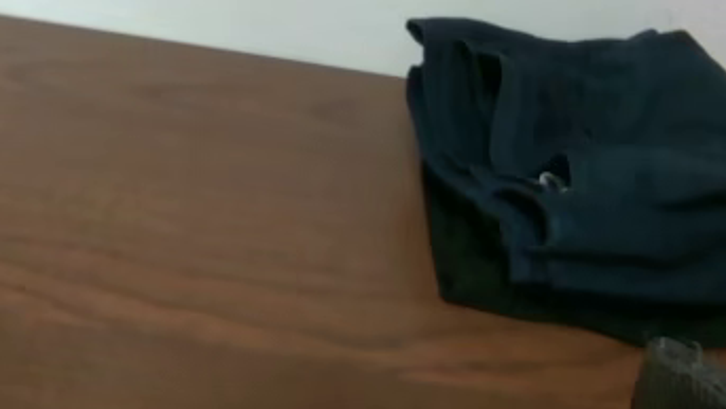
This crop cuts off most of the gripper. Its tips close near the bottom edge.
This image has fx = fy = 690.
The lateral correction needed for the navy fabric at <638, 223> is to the right.
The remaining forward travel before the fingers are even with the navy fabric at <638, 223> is 22.4 cm.
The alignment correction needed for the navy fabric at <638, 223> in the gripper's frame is 17.2 cm to the right and 10.4 cm down.
